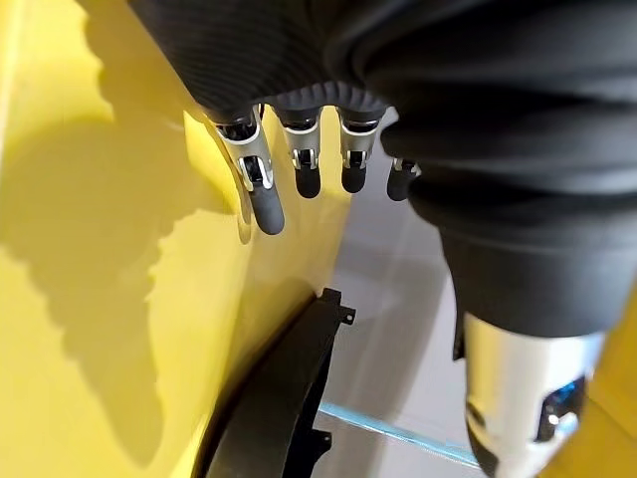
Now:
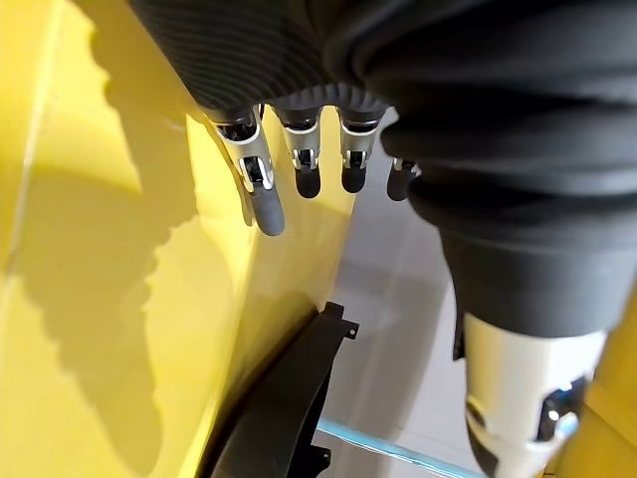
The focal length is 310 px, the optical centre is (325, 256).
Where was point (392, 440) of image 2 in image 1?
[390, 421]
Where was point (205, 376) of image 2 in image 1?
[200, 363]
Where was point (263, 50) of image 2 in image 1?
on the gripper
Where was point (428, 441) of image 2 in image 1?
[424, 422]
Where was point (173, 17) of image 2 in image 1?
on the gripper
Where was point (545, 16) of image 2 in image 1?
on the gripper
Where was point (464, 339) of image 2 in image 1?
on the gripper
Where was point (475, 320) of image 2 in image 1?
on the gripper
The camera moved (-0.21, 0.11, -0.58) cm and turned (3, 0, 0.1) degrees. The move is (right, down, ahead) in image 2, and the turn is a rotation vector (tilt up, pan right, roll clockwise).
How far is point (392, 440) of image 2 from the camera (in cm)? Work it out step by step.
Same point in image 1: (390, 421)
Lens distortion: small
With the camera's turn undone = (390, 421) rotated by (-3, 0, -0.1) degrees = (392, 442)
Disparity in y = 442 - 440 = 2 px, too small to triangulate
Depth ≈ 74.2 cm
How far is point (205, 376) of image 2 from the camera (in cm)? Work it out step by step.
Same point in image 1: (200, 363)
Lens distortion: small
With the camera's turn undone = (200, 363) rotated by (-3, 0, -0.1) degrees = (198, 382)
Disparity in x = 198 - 205 = -7 px, too small to triangulate
Depth ≈ 18.3 cm
